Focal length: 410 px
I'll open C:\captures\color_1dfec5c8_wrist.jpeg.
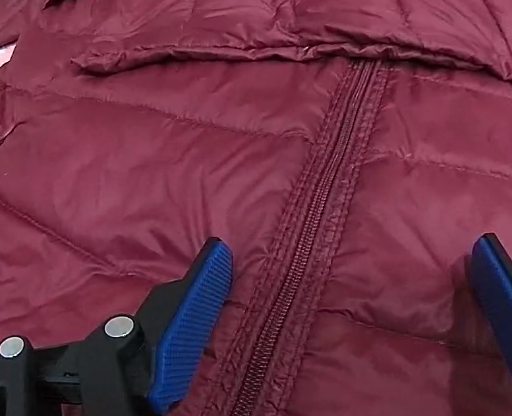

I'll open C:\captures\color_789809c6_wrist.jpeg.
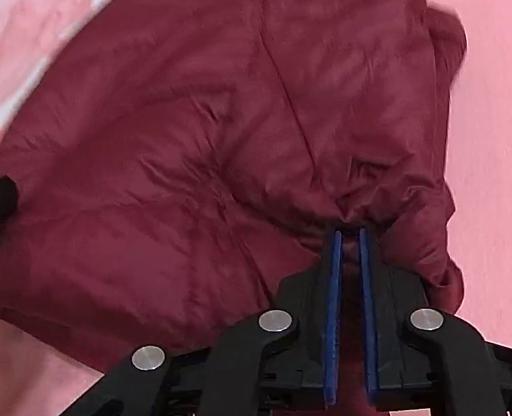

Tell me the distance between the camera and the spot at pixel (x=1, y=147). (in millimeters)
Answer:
218
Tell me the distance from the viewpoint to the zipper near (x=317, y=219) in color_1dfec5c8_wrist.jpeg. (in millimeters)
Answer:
131
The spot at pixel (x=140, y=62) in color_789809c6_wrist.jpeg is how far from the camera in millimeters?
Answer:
219
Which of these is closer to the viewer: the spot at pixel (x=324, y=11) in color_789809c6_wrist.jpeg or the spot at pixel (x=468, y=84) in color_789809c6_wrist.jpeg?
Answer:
spot at pixel (x=324, y=11) in color_789809c6_wrist.jpeg
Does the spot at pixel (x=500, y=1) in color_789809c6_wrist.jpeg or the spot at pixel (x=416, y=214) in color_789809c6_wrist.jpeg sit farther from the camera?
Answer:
spot at pixel (x=500, y=1) in color_789809c6_wrist.jpeg
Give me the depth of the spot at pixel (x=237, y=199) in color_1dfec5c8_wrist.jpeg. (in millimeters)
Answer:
138
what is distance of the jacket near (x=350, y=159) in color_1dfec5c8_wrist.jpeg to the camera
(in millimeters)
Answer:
146
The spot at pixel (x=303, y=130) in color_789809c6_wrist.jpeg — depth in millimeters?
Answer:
171
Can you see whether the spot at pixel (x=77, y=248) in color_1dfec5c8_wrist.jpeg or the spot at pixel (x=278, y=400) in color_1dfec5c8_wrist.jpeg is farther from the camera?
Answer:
spot at pixel (x=77, y=248) in color_1dfec5c8_wrist.jpeg
